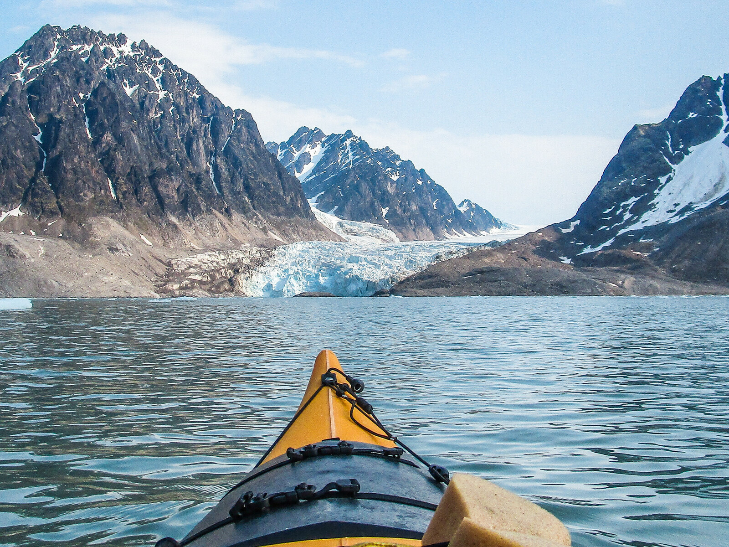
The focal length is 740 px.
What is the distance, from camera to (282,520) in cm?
448

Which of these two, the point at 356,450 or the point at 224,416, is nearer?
the point at 356,450

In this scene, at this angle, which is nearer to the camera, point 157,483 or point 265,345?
point 157,483

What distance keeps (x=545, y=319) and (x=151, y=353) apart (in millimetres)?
31738

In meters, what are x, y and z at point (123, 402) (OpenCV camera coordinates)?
(-4.79, 2.55, 14.36)

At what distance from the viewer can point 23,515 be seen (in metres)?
7.13

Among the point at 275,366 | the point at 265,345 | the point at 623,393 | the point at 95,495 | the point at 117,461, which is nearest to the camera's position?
the point at 95,495

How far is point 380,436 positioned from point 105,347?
73.6ft

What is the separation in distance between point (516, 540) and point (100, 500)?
21.2 ft

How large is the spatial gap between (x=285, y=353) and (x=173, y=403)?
11.3 m

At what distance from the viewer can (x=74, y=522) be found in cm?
694

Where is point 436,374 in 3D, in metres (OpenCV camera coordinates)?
(1.88, 2.67, 19.67)

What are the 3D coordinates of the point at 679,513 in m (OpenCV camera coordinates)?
(3.16, 2.42, 7.67)

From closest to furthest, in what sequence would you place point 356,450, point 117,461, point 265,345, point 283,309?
point 356,450 < point 117,461 < point 265,345 < point 283,309

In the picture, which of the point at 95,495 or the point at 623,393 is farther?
the point at 623,393

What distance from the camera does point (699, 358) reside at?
78.0 ft

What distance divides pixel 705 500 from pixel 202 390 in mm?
10819

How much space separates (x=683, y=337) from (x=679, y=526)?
27.9 meters

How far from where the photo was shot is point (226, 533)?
15.2 feet

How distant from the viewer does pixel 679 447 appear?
428 inches

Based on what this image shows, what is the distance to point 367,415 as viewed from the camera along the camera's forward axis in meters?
7.58

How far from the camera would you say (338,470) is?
558 centimetres

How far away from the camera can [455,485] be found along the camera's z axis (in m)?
2.87
